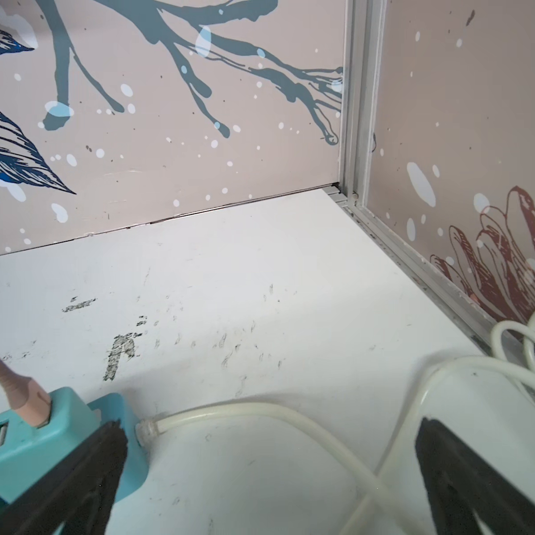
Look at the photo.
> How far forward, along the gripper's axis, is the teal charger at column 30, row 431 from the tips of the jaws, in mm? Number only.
26
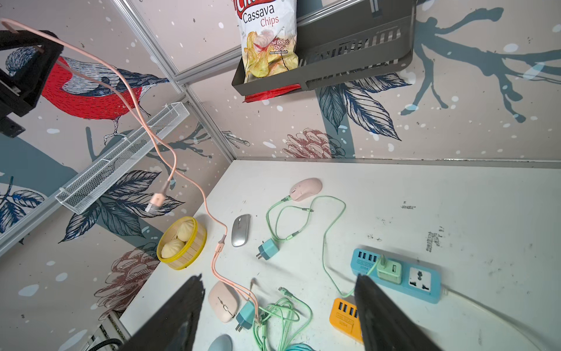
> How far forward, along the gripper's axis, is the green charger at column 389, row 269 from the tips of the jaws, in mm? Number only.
194
